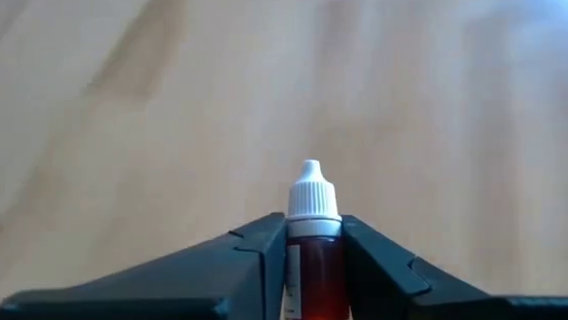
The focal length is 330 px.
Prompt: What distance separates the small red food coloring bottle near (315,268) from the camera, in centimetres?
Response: The distance between the lens and the small red food coloring bottle near (315,268) is 8.7 cm.

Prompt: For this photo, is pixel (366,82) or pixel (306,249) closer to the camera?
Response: For pixel (366,82) versus pixel (306,249), closer to the camera is pixel (306,249).

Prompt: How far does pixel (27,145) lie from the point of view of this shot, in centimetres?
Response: From where the picture was taken, pixel (27,145) is about 14.5 cm away.

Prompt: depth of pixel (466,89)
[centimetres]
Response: By my estimate, pixel (466,89) is 18.5 cm from the camera.

